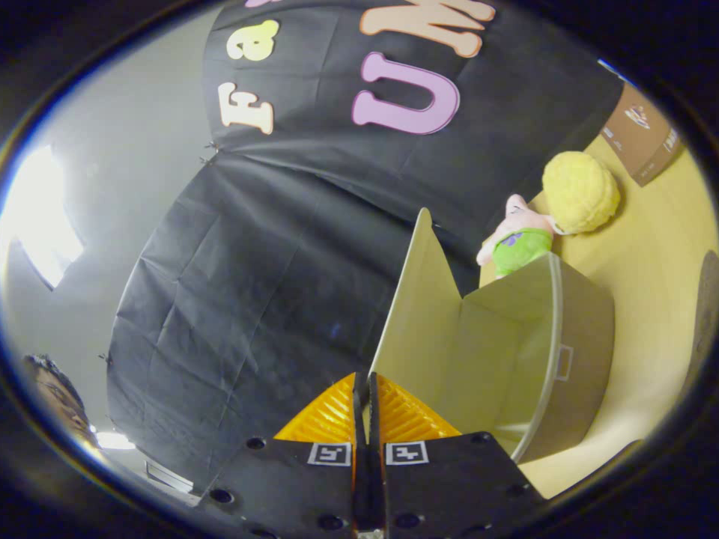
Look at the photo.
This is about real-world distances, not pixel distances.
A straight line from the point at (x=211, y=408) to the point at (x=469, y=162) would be 135 cm long.
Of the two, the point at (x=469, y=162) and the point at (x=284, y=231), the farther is the point at (x=284, y=231).
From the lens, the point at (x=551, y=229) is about 38 cm away.
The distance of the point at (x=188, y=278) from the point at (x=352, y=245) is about 71 cm.
